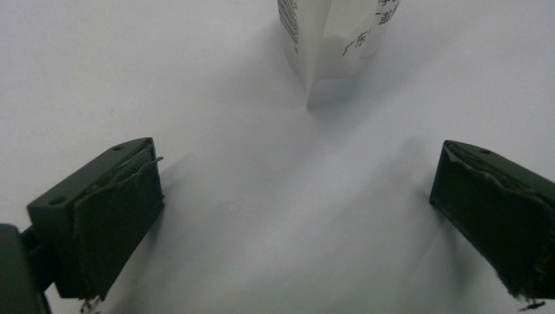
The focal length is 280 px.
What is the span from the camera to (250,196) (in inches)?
3.66

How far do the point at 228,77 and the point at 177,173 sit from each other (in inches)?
1.72

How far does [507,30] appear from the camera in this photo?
128 mm

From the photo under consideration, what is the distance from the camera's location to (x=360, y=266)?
85 millimetres

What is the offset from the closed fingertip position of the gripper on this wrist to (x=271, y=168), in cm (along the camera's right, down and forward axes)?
(-1.2, -0.3, -1.5)

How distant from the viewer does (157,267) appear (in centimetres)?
8.3

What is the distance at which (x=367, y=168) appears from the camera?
9.8cm

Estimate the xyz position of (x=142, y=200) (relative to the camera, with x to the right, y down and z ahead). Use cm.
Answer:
(-3.5, 1.2, 7.4)

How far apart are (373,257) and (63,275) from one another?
0.079 m

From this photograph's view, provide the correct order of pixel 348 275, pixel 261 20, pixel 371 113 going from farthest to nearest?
pixel 261 20 > pixel 371 113 > pixel 348 275

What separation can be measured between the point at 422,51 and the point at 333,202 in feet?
0.263

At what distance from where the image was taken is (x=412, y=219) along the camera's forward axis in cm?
9.1

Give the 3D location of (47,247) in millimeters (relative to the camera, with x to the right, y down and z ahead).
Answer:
(-44, 18, 54)

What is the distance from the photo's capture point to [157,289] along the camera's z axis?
0.264 ft

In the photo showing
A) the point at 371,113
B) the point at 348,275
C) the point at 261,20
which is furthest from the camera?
the point at 261,20

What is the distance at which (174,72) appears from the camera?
11.4 cm

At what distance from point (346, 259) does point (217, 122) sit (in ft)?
0.211

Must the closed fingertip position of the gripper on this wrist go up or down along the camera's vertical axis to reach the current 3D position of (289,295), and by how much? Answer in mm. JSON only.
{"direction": "down", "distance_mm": 33}

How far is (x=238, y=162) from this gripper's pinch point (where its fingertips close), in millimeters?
28

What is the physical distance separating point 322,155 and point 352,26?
0.042 metres

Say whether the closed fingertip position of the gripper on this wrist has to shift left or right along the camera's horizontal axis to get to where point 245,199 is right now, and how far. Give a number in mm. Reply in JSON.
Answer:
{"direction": "left", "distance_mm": 21}

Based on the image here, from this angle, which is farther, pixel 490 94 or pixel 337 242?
pixel 490 94

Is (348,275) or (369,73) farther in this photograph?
(369,73)

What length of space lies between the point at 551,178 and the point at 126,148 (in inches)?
5.45

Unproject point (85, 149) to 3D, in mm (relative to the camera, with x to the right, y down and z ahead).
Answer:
(-67, -2, 99)

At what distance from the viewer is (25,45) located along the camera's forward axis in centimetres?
11.8

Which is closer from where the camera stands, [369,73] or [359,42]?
[359,42]
